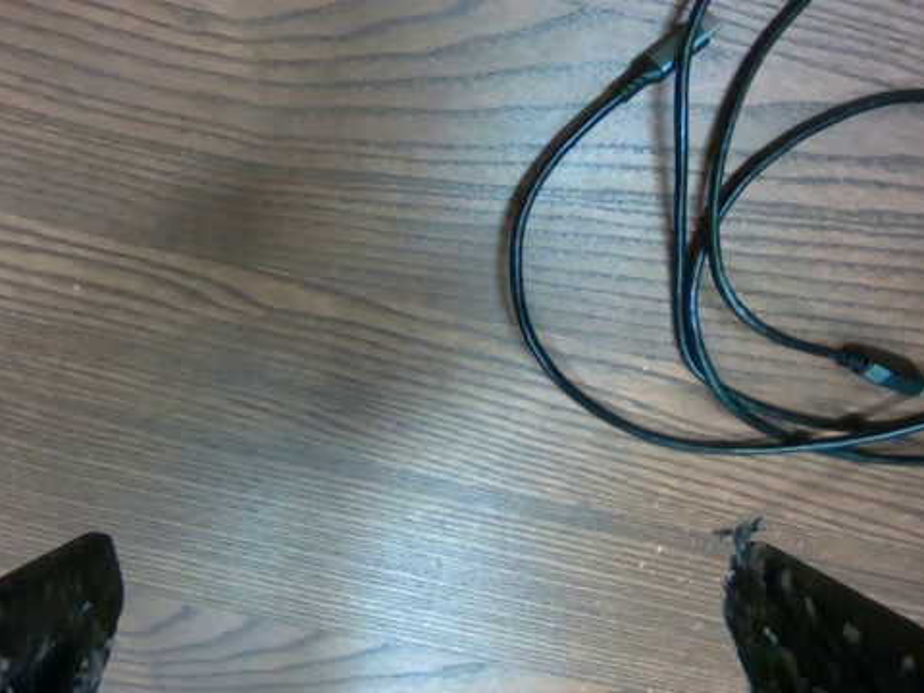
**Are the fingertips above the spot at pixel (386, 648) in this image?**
Yes.

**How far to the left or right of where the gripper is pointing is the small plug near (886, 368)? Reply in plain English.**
About 7.6 in right.

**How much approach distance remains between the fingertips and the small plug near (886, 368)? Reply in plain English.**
6.3 in or so.

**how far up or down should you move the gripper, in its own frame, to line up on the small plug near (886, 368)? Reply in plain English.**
You'd move 2.0 in down.

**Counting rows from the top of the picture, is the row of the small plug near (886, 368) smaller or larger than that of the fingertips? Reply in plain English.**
The row number is smaller for the small plug near (886, 368).

